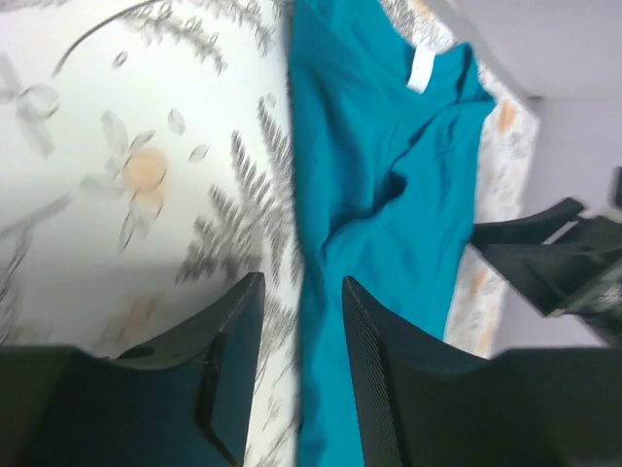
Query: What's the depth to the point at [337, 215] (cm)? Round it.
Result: 18
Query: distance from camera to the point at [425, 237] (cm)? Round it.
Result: 28
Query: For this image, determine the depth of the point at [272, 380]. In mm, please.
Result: 179
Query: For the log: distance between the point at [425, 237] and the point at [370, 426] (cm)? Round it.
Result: 21
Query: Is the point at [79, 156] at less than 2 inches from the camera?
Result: Nope.
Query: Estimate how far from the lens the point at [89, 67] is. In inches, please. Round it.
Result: 4
